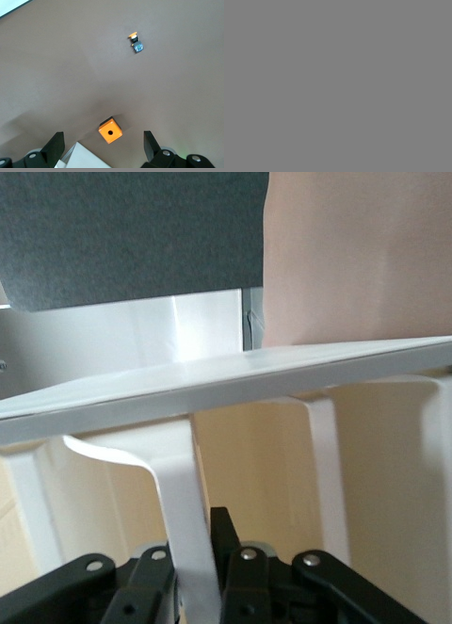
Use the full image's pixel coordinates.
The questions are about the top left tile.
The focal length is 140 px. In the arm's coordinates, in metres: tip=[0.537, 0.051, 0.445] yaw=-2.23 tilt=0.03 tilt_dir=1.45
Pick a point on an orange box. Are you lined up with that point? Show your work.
Orange box: pixel (109, 130)
Spot straight below the gripper: (112, 84)
Offset right in the picture ≈ -0.010 m
Offset up in the picture ≈ -0.196 m
Picture right, in the arm's axes = (cos(yaw), sin(yaw)) = (cos(-2.23), sin(-2.23)) = (-0.612, -0.790)
Picture up, in the arm's axes = (-sin(yaw), cos(yaw)) = (0.790, -0.612)
Move = offset right × picture right + offset up × picture up = -0.010 × (-0.612, -0.790) + (-0.196) × (0.790, -0.612) = (-0.149, 0.128) m
New position = tip + move = (0.537, 0.051) + (-0.149, 0.128) = (0.388, 0.179) m
Distance to move = √((-0.149)² + 0.128²) = 0.196 m
Lined up (within 0.02 m)? 0.196 ≥ 0.02, so no
